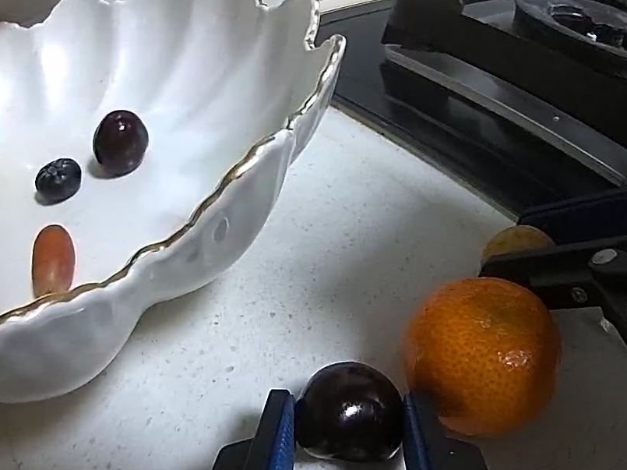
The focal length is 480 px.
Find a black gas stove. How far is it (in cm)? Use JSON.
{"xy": [572, 64], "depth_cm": 18.6}
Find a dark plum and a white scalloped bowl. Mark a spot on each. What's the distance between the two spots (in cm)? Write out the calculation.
Dark plum: pixel (349, 415), depth ≈ 11.4 cm
White scalloped bowl: pixel (143, 279), depth ≈ 9.6 cm
Gap across the image ≈ 5.5 cm
Depth gap = 11.4 - 9.6 = 1.8 cm
Straight-line distance = √(gap across the image² + depth gap²) = √(5.5² + 1.8²) = 5.8 cm
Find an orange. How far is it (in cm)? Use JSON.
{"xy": [482, 353], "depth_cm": 11.2}
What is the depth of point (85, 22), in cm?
23.4
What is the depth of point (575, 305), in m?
0.12
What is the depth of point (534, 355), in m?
0.11
